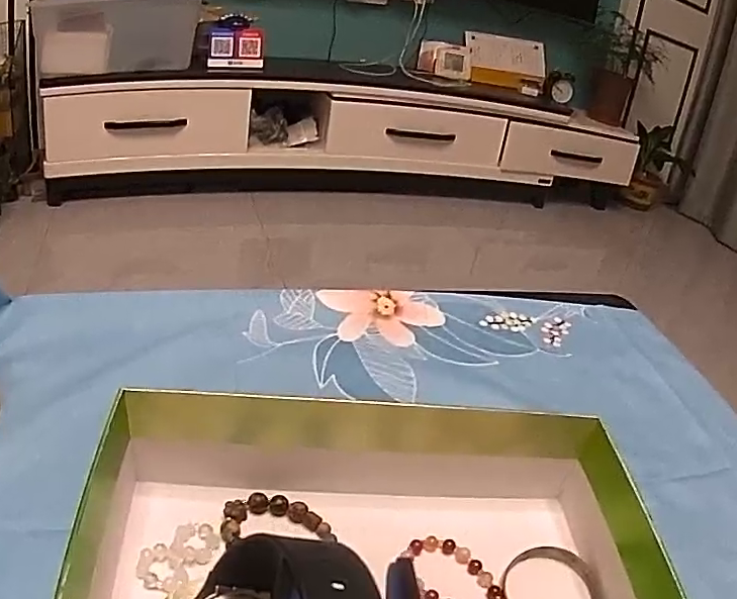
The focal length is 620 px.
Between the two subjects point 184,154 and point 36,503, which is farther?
point 184,154

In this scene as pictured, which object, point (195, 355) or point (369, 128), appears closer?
point (195, 355)

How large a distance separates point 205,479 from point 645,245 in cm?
216.5

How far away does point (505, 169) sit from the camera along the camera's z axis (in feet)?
6.840

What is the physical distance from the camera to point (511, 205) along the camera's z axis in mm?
2202

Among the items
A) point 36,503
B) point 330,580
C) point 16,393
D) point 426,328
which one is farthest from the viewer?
point 426,328

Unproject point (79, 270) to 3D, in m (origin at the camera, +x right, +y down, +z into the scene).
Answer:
(-0.703, -0.094, 1.413)

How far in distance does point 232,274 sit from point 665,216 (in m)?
2.002

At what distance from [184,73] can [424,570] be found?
162.8 centimetres

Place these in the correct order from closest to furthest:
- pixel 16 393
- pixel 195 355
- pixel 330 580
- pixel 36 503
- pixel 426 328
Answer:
pixel 330 580 → pixel 36 503 → pixel 16 393 → pixel 195 355 → pixel 426 328

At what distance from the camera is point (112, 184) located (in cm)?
175.7

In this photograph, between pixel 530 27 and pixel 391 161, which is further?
pixel 530 27

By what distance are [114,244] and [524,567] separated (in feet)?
4.802

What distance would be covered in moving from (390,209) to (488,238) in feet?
1.044

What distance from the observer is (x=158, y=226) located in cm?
164.8

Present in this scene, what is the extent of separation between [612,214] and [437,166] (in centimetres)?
84.7

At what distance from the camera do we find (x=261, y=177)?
190.9 centimetres

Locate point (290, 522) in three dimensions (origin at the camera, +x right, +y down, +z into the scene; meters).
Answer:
(-0.044, 0.125, 0.332)

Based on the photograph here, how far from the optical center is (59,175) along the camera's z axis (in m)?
1.638

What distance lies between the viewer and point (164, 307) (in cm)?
50.1

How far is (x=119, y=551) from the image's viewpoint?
0.958 feet

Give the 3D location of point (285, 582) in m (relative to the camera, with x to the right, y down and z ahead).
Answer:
(-0.015, 0.051, 0.103)

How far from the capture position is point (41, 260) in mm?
1436
